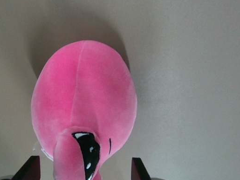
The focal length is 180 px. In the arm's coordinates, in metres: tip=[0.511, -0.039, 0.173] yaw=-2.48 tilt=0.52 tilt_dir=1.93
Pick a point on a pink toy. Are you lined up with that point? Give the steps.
Pink toy: at (81, 95)
Going straight down, the gripper lands at: (85, 170)
Error right in the picture: about -0.012 m
Error up in the picture: about 0.048 m
Picture right, in the arm's axes = (cos(yaw), sin(yaw)) = (cos(-2.48), sin(-2.48)) = (-0.789, -0.614)
Picture up, in the arm's axes = (-sin(yaw), cos(yaw)) = (0.614, -0.789)
Move = error right * picture right + error up * picture up = -0.012 * (-0.789, -0.614) + 0.048 * (0.614, -0.789) = (0.039, -0.031) m
New position = tip + move = (0.511, -0.039) + (0.039, -0.031) = (0.550, -0.070) m
Distance to move = sqrt(0.039^2 + (-0.031)^2) = 0.050 m
Lined up (within 0.02 m)? 0.050 >= 0.02, so no
